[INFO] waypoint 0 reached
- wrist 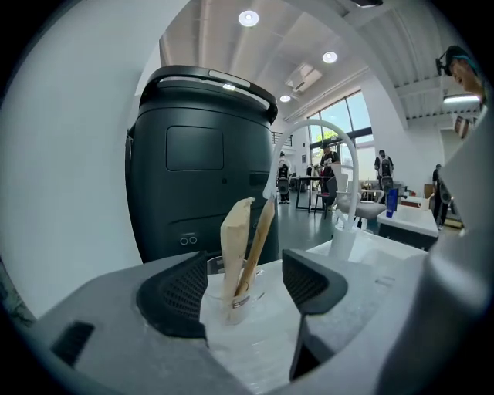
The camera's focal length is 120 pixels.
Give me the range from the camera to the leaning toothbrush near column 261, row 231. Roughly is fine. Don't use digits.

eleven centimetres

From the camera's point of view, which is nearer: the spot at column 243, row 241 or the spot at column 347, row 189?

the spot at column 243, row 241

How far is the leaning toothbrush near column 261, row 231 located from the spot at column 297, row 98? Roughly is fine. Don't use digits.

seven hundred twenty-four centimetres

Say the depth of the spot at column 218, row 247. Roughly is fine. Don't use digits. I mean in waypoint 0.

thirty-five centimetres

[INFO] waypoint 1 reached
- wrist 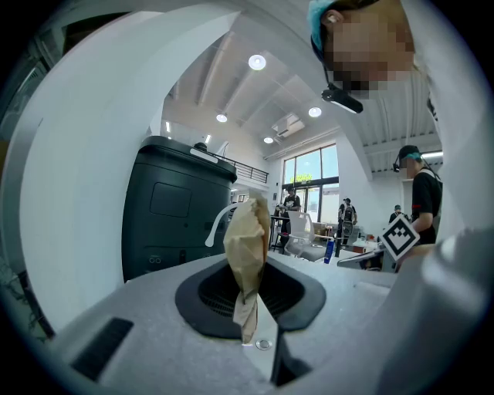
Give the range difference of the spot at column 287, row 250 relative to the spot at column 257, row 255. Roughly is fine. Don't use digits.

one hundred twenty-six centimetres

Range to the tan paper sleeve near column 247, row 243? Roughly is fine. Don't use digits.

eight centimetres

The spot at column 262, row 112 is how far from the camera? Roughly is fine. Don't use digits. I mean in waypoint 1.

four hundred eighty centimetres

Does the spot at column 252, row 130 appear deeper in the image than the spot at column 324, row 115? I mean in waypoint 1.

yes

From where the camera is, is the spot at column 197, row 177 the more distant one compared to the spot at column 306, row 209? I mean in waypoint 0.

no

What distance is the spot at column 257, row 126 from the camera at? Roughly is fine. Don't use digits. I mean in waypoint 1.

five hundred seventy centimetres

